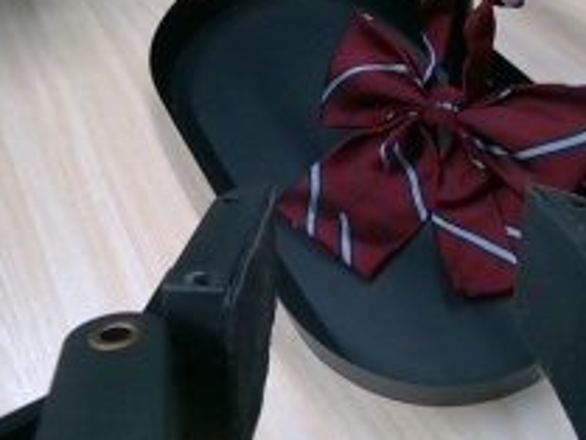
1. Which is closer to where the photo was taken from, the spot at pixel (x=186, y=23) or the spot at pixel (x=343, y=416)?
the spot at pixel (x=343, y=416)
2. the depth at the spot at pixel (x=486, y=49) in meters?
0.236 m
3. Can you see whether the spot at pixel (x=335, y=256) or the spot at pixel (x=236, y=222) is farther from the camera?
the spot at pixel (x=335, y=256)
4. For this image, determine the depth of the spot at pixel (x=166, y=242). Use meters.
0.309 m
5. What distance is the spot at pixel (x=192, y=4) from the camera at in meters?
0.376 m
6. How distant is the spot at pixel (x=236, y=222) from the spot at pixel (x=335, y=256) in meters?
0.195 m
